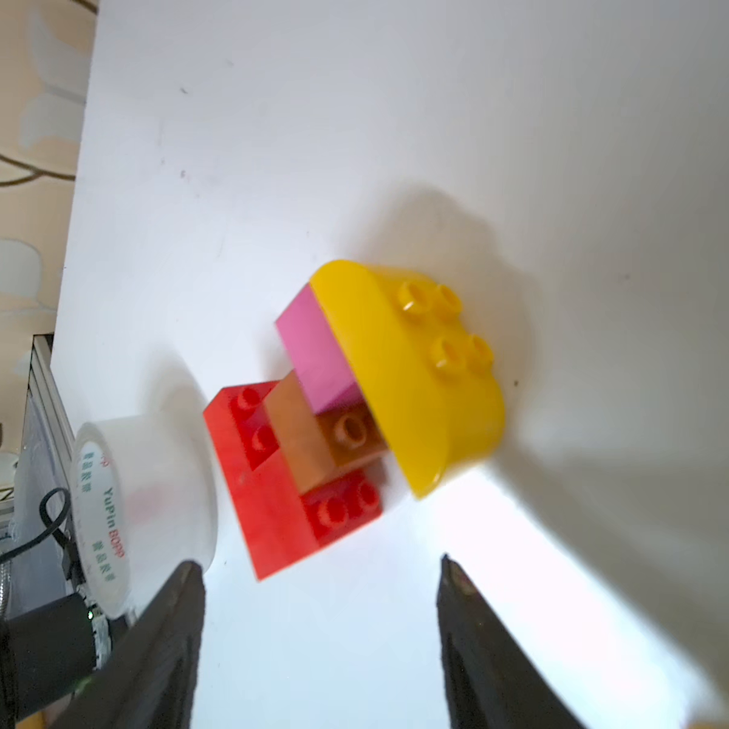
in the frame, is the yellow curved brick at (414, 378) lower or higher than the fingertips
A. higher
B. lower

A. higher

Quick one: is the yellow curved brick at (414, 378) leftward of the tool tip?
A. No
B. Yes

A. No

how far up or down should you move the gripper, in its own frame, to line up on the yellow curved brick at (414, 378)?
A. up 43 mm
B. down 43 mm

A. up 43 mm

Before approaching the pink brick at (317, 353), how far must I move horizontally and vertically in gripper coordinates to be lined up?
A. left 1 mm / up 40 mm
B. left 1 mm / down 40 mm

A. left 1 mm / up 40 mm

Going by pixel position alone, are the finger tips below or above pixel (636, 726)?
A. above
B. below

A. above

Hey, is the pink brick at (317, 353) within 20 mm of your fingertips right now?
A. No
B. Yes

A. No

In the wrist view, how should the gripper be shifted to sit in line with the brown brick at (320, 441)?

left 0 mm / up 19 mm

